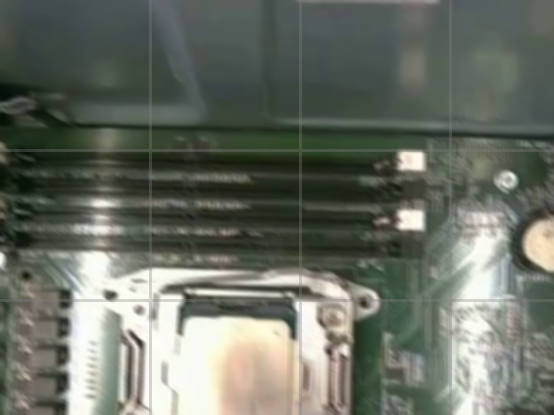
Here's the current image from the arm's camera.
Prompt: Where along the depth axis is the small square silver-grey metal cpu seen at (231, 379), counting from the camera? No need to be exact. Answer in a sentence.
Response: From the viewpoint of this photo, the small square silver-grey metal cpu seen at (231, 379) is 0.21 m away.

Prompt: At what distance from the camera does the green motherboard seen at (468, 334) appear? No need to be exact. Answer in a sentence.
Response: In camera coordinates, the green motherboard seen at (468, 334) has a depth of 0.22 m.

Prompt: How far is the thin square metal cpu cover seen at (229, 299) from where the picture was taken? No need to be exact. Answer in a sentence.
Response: From where the picture was taken, the thin square metal cpu cover seen at (229, 299) is about 0.21 m away.

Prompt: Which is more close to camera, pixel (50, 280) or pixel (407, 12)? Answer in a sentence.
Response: Between pixel (50, 280) and pixel (407, 12), the lens is nearest to pixel (407, 12).

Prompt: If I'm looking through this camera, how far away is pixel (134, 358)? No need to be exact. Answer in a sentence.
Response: The image puts pixel (134, 358) at a depth of 0.21 m.

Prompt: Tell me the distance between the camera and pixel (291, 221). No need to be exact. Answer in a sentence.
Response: The range from the camera to pixel (291, 221) is 0.22 m.

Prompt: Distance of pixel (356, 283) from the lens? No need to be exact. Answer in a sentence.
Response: Measured from the camera, pixel (356, 283) is 0.22 m away.

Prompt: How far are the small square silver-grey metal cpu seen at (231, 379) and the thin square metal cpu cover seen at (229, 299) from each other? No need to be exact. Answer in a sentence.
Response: The small square silver-grey metal cpu seen at (231, 379) and the thin square metal cpu cover seen at (229, 299) are 0.03 m apart.

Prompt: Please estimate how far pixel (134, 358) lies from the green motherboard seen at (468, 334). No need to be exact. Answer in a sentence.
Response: Taking depth into account, pixel (134, 358) and the green motherboard seen at (468, 334) are 0.12 m apart.

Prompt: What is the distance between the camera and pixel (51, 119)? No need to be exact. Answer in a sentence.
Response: Judging by eye, pixel (51, 119) is 0.22 m from the camera.

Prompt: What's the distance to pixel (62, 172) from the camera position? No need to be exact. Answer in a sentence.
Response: The depth of pixel (62, 172) is 0.22 m.

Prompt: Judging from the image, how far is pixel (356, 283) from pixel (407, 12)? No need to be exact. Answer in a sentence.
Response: As the crow flies, pixel (356, 283) to pixel (407, 12) is 0.11 m.

